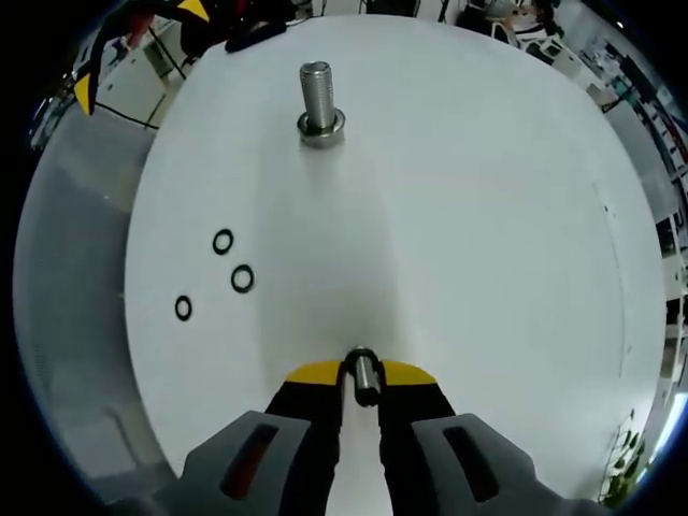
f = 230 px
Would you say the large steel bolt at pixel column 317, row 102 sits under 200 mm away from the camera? Yep
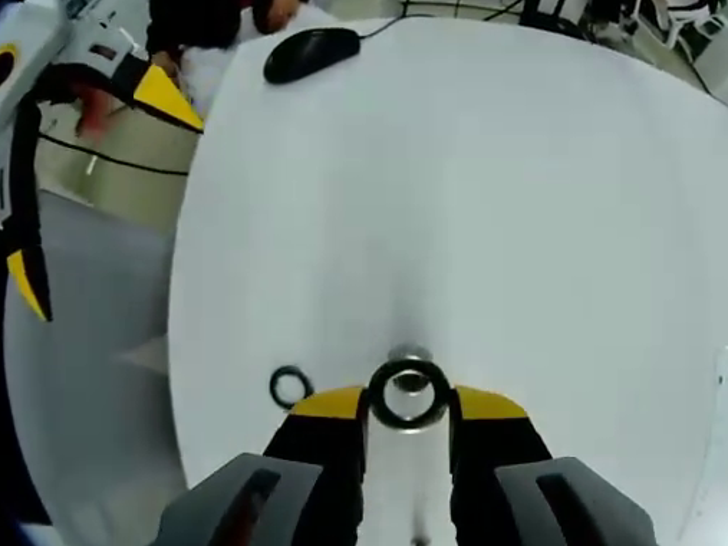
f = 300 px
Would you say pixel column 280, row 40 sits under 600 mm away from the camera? Yep
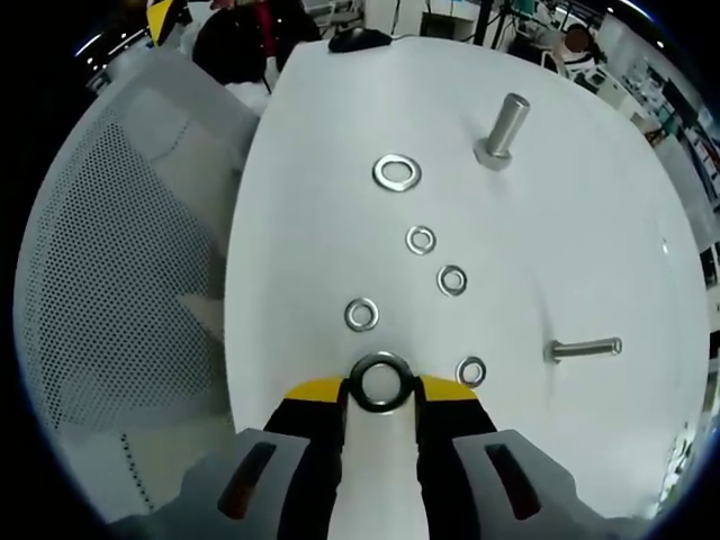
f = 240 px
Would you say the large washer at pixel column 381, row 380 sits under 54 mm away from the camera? Nope
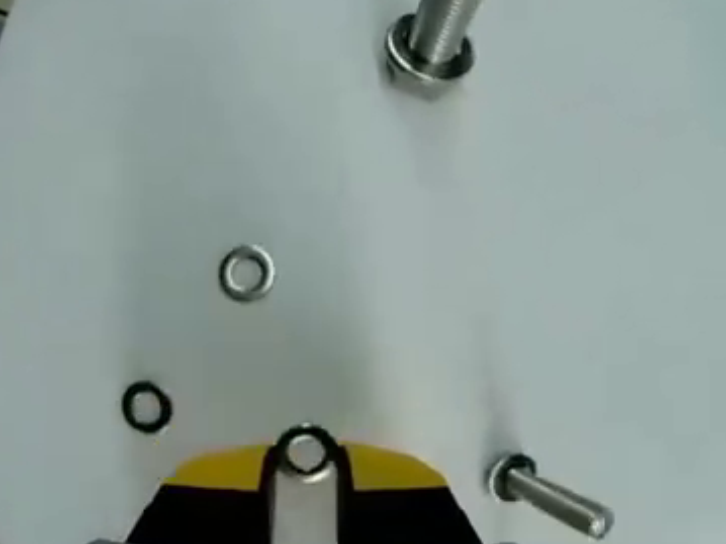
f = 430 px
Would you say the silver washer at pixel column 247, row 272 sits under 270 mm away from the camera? Yep
